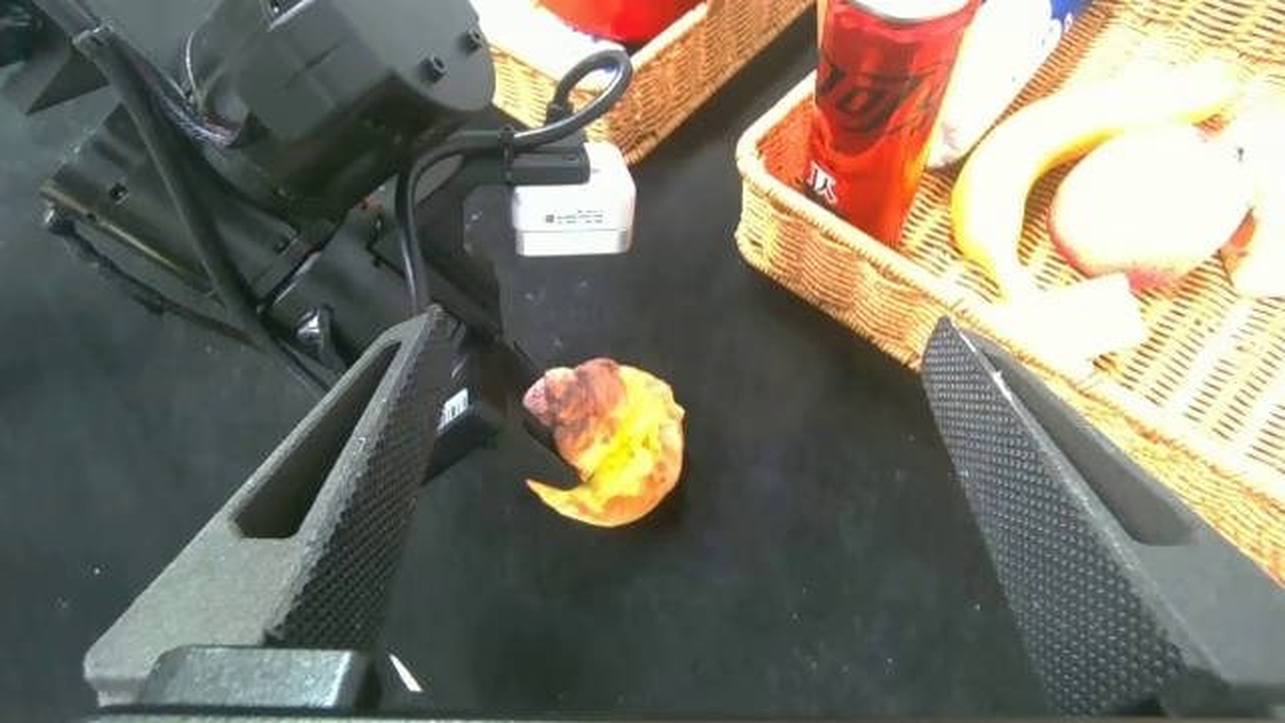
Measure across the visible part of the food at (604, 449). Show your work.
Actual size ~ 7.2 cm
Opposite edges: (604, 360), (604, 525)
Apparent size = 525 - 360 = 165 px
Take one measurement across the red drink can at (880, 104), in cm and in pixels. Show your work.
Actual size ~ 5.2 cm
Opposite edges: (817, 83), (933, 122)
Apparent size = sqrt((933 - 817)**2 + (122 - 83)**2) = 122 px
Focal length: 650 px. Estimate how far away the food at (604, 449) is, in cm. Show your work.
Depth = focal length * actual size / apparent size = 650 * 7.2 / 165 = 28.4 cm
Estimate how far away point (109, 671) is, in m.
0.065
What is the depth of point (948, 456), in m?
0.308
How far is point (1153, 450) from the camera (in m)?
0.249
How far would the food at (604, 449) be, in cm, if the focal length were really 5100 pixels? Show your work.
Depth = focal length * actual size / apparent size = 5100 * 7.2 / 165 = 222.5 cm
